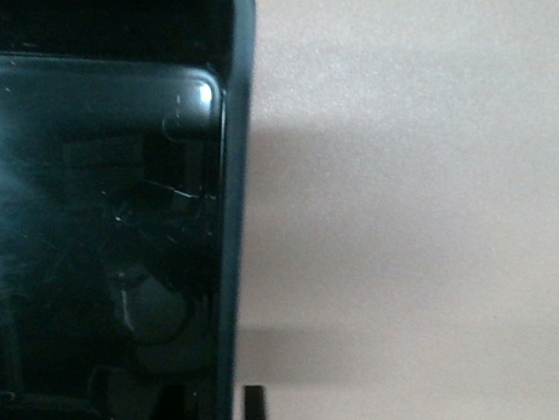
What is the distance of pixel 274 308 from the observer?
197 millimetres

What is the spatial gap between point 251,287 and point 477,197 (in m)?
0.097

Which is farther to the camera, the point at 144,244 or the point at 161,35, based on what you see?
the point at 144,244

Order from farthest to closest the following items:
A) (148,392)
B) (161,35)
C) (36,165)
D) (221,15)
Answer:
(148,392)
(36,165)
(161,35)
(221,15)

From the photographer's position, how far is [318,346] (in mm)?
200

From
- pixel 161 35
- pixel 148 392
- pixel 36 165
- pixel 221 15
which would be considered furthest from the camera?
pixel 148 392

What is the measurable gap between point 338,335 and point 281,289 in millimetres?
32

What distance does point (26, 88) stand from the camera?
0.169 m

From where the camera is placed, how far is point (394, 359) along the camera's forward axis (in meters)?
0.203

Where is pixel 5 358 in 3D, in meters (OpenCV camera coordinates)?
(-0.117, 0.063, 0.187)

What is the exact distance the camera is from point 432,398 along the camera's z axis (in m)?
0.207

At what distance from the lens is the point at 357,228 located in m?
0.193

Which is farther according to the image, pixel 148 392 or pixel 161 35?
pixel 148 392

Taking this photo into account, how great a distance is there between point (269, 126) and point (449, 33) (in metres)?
0.074

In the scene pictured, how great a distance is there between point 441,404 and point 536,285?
2.56 inches

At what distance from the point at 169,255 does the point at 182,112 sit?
0.056 metres

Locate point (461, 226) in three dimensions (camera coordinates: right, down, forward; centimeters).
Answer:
(7.3, 0.7, 19.5)

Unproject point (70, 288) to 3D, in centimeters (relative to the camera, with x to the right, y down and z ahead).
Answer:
(-8.5, 3.2, 18.4)

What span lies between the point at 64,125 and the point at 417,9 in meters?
0.138

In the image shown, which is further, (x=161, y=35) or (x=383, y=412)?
(x=383, y=412)

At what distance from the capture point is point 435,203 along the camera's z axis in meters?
0.193

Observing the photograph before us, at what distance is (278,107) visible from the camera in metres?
0.185

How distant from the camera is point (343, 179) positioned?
18.9 centimetres
